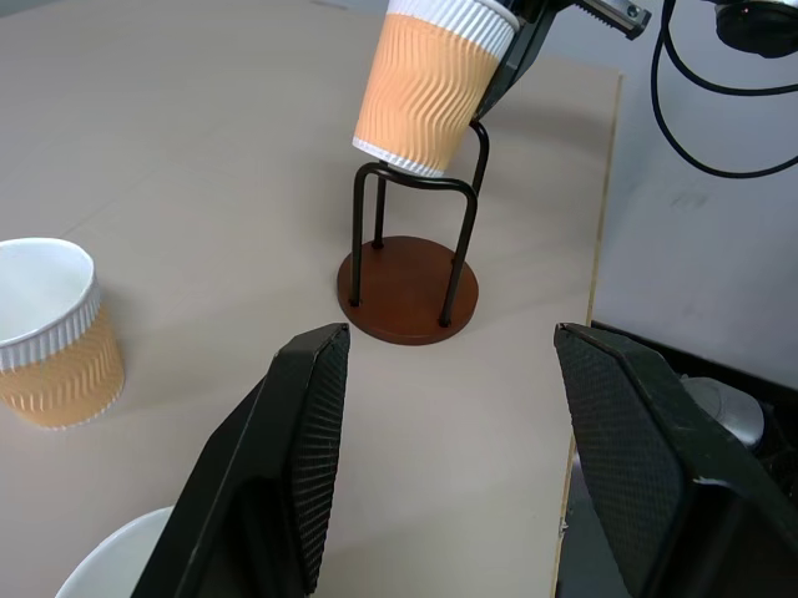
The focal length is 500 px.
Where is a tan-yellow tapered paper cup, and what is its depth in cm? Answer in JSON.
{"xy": [62, 373], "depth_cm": 24.5}
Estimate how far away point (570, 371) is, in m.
0.098
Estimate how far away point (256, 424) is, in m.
0.067
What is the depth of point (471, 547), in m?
0.261
